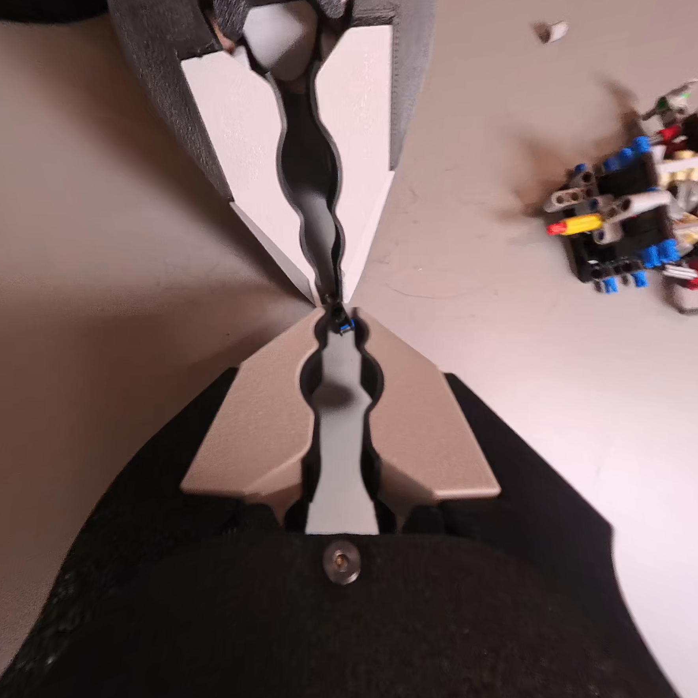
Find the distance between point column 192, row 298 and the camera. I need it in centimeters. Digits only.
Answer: 16.4
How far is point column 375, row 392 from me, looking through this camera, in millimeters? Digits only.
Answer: 96
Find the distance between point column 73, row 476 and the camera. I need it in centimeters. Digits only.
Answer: 15.8
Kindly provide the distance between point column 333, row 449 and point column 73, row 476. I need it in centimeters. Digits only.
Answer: 12.9
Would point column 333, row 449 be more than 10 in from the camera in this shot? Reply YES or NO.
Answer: NO
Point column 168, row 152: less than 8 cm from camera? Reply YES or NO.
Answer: NO
